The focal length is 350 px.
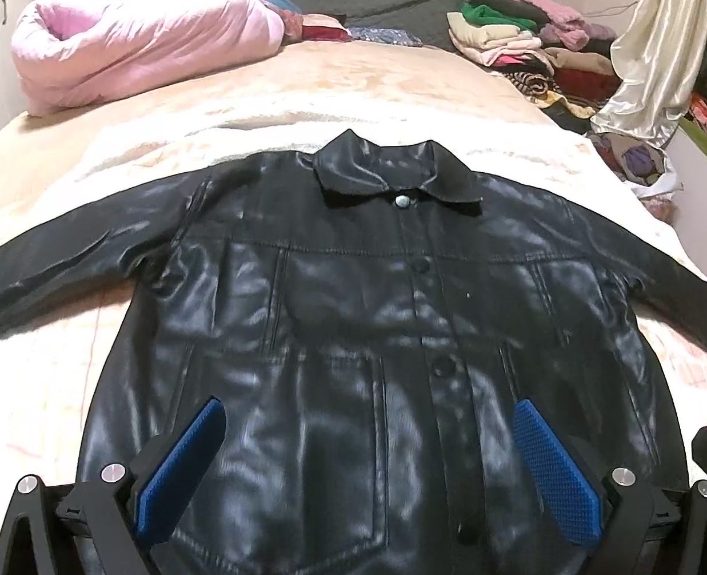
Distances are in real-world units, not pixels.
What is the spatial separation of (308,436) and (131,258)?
200mm

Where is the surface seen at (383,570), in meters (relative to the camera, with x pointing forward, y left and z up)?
(0.134, -0.014, -0.141)

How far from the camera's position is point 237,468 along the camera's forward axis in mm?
163

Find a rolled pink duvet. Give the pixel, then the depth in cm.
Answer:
(139, 55), 64.5 cm

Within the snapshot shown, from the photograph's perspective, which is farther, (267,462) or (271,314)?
(271,314)

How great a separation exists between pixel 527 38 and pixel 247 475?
1864 mm

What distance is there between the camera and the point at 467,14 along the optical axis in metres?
1.349

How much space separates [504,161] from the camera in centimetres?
51.3

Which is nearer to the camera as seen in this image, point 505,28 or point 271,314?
point 271,314

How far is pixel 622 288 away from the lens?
280mm

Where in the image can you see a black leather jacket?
(344, 306)

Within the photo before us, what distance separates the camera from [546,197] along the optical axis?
1.290 feet

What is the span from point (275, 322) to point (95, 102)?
0.981m

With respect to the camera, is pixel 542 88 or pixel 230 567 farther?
pixel 542 88

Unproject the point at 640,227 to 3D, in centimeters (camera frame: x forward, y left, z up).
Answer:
(44.4, -48.5, 10.9)

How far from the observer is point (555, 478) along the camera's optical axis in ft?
0.232

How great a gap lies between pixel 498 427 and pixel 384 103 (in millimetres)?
624

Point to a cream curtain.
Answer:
(659,38)

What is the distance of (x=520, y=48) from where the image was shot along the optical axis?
4.013 ft

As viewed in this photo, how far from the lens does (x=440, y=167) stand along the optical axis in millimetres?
394
